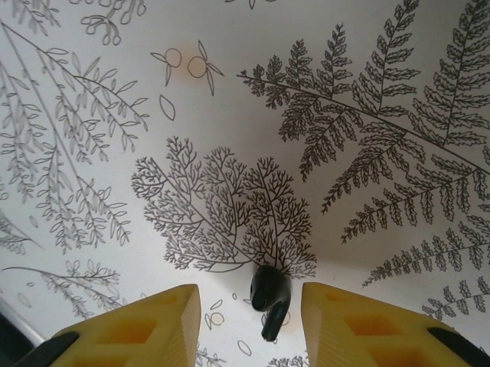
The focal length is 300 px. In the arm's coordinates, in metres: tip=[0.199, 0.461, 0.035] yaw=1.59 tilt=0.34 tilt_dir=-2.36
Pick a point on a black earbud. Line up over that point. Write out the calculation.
Black earbud: pixel (269, 288)
Spot straight below the gripper: (258, 277)
Offset right in the picture ≈ 0.004 m
Offset up in the picture ≈ -0.003 m
Picture right, in the arm's axes = (cos(yaw), sin(yaw)) = (cos(1.59), sin(1.59)) = (-0.019, 1.000)
Picture up, in the arm's axes = (-sin(yaw), cos(yaw)) = (-1.000, -0.019)
Move = offset right · picture right + offset up · picture up = 0.004 · (-0.019, 1.000) + (-0.003) · (-1.000, -0.019) = (0.003, 0.004) m
Goal = tip + move = (0.199, 0.461) + (0.003, 0.004) = (0.202, 0.465) m
Length of the move = √(0.003² + 0.004²) = 0.005 m
Lined up before moving (within 0.02 m)? 0.005 < 0.02, so yes
